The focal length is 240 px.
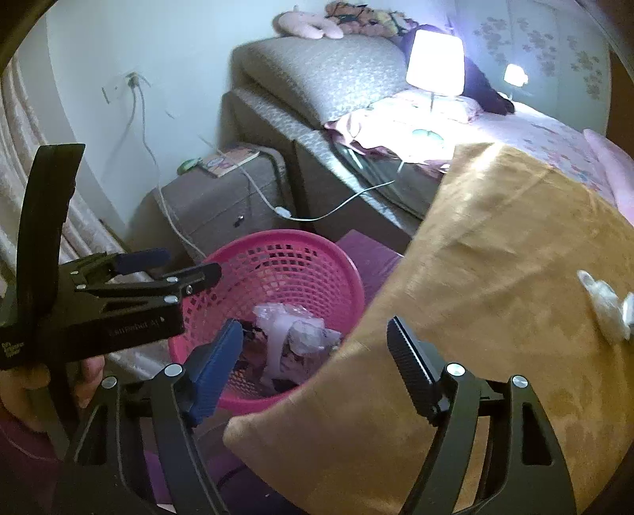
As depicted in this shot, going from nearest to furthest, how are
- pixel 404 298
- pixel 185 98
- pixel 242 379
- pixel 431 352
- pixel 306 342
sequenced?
1. pixel 431 352
2. pixel 404 298
3. pixel 306 342
4. pixel 242 379
5. pixel 185 98

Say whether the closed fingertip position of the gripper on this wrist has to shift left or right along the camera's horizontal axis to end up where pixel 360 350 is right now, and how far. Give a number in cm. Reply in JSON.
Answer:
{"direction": "right", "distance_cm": 2.4}

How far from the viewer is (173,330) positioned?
10.3cm

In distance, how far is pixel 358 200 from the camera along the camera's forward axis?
27.87 inches

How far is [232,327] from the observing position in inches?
4.11

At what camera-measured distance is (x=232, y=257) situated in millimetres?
296

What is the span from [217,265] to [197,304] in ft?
0.453

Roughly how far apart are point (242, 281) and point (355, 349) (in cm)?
22.5

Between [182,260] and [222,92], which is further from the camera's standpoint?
[182,260]

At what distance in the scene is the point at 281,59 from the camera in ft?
2.193

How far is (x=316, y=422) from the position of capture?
105 mm

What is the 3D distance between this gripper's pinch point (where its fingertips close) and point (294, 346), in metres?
0.118

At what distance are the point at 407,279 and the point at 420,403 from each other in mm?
94

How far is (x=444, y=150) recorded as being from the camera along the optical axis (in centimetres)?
58.7

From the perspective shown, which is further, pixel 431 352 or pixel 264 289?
pixel 264 289

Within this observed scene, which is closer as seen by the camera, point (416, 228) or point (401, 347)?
point (401, 347)

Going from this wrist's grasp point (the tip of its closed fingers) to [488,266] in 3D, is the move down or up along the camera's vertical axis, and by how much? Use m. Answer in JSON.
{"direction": "up", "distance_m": 0.032}

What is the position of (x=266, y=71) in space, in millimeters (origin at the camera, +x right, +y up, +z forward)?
(-187, 729, 717)

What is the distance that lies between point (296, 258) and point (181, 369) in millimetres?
235

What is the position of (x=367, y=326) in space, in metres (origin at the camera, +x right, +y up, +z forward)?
(0.030, -0.038, 0.136)

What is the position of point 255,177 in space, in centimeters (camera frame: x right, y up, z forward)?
(-20.1, 28.3, 77.9)

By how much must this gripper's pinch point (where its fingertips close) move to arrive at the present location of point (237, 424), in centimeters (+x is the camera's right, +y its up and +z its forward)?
(-5.3, -7.4, 0.3)

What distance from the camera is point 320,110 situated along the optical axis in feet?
2.423

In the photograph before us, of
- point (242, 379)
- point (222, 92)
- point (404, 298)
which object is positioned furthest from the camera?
point (222, 92)

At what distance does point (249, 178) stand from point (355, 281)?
66.7 centimetres

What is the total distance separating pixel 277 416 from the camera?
0.116 metres

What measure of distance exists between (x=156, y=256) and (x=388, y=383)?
0.700 feet
